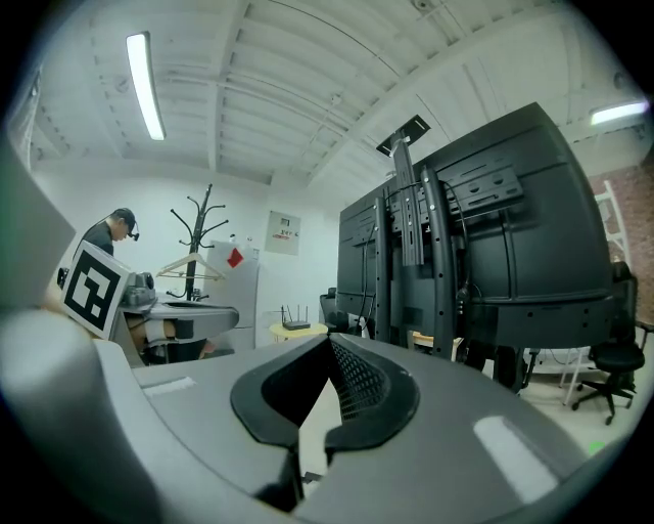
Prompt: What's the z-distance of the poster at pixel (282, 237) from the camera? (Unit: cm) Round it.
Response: 209 centimetres or so.

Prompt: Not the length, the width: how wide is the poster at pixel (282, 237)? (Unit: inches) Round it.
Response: Maybe 18 inches.

